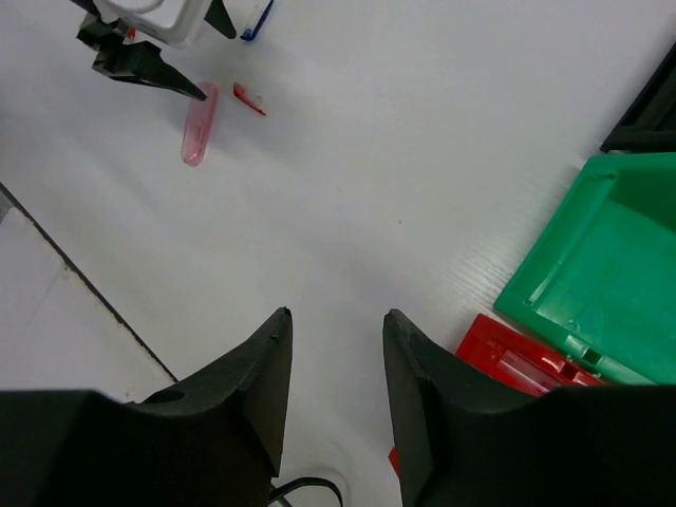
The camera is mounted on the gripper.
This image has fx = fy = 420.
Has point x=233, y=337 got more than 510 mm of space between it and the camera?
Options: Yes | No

No

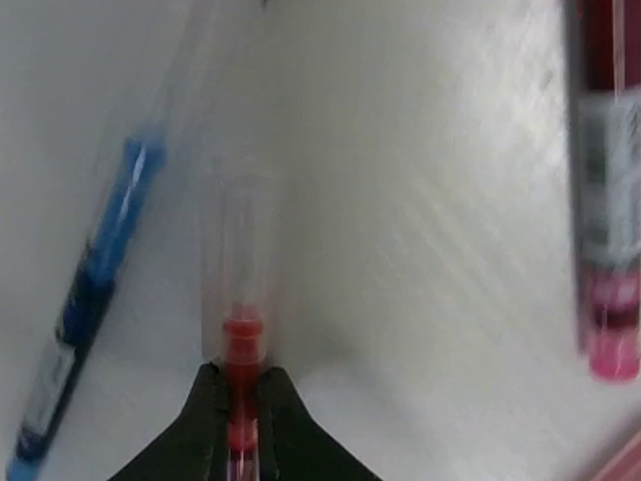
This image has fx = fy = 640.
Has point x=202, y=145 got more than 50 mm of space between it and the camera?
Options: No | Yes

Yes

